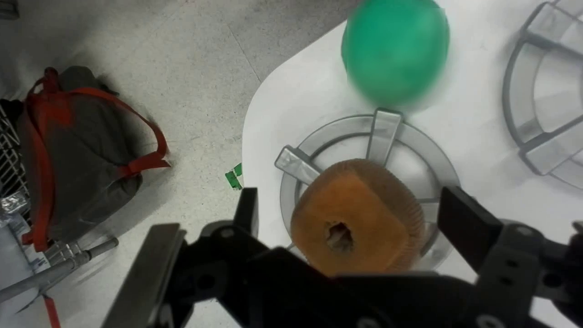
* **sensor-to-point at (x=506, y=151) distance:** 21.8 cm
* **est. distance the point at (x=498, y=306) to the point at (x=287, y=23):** 73.4 cm
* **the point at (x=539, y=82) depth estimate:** 20.2 cm
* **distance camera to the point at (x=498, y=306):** 7.4 cm
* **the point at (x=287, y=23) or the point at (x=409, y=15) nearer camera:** The point at (x=409, y=15)
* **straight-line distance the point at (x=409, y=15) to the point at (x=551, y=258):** 12.8 cm
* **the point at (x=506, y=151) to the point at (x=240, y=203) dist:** 18.1 cm
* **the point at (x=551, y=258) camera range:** 11.1 cm
